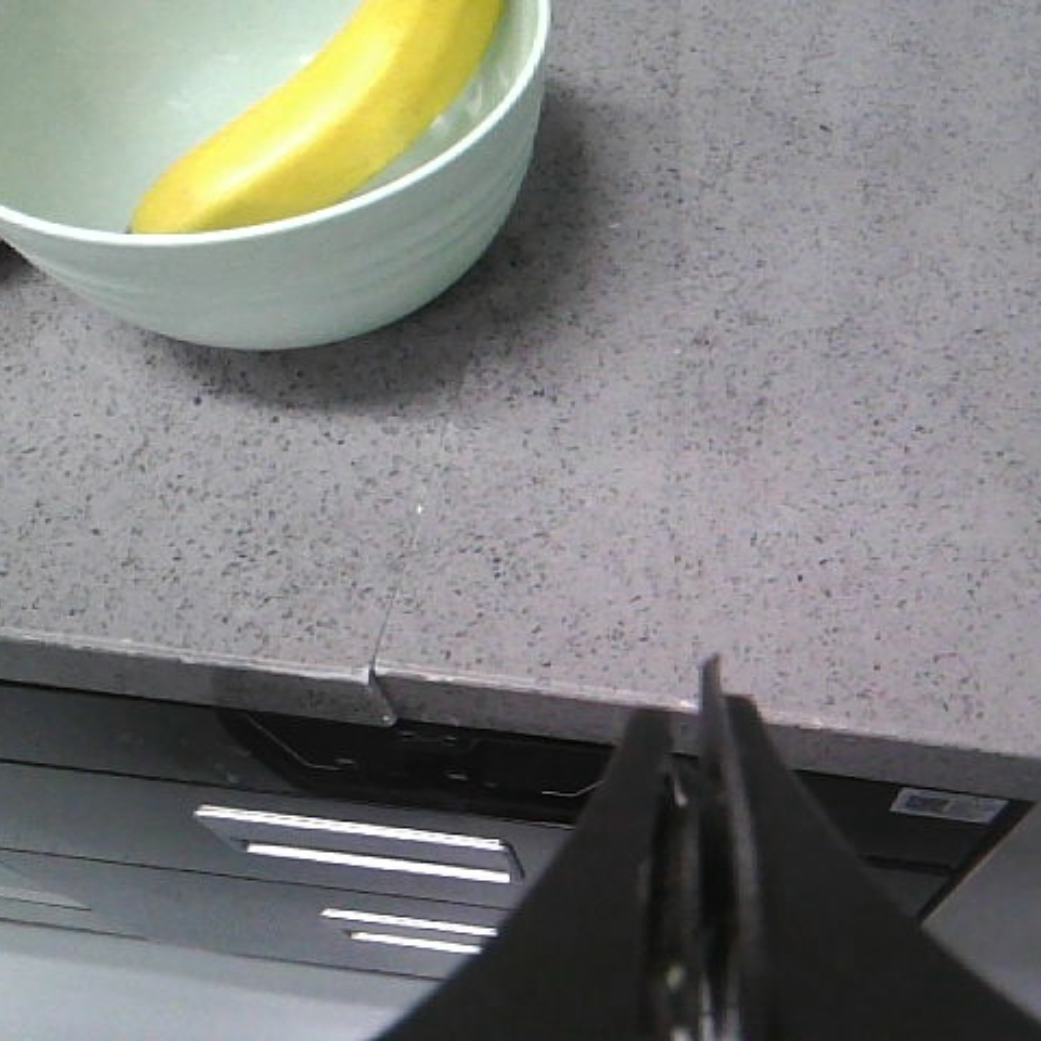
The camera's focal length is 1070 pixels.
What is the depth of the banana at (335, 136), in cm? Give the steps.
Physical span ≈ 4.1 cm
Endpoints: (287, 80), (369, 176)
Span in pixels = √((369 − 287)² + (176 − 80)²) = 126 px
Distance from the camera = focal length × physical span ÷ span in pixels = 1070 × 4.1 ÷ 126 = 34.8 cm
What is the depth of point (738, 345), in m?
0.390
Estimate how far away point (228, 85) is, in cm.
42.2
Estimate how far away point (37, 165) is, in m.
0.357
